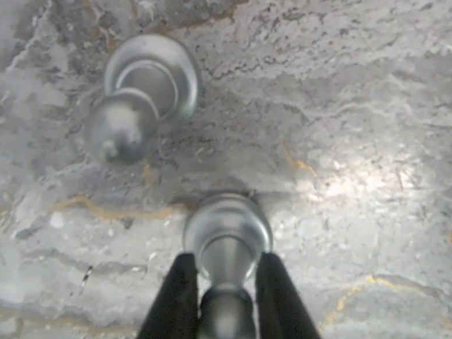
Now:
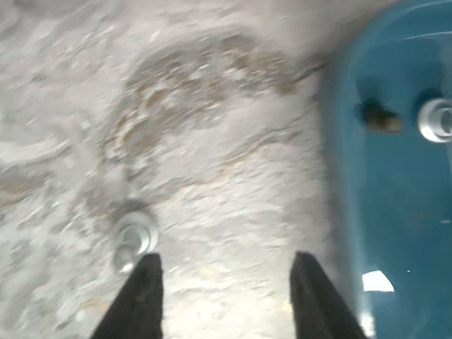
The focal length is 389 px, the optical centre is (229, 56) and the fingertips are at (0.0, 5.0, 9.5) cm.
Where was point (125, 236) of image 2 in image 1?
[126, 80]
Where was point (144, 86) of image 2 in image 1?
out of view
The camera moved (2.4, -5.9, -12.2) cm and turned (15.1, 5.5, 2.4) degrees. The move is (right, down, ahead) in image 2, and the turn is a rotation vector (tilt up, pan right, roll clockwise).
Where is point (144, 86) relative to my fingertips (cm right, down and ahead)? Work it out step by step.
Match in image 1: out of view, so can't triangulate
Depth ≈ 22.3 cm
Right of the camera = (x - centre x) × depth / focal length = (144 - 229) × 22.3 / 389 = -4.9 cm
Down from the camera = (y - centre y) × depth / focal length = (86 - 56) × 22.3 / 389 = 1.7 cm
From the fingertips = (right, down, depth) - fingertips = (-4.9, 1.7, 22.3) - (0.0, 5.0, 9.5) = (-4.9, -3.3, 12.8) cm
Between the fingers? no
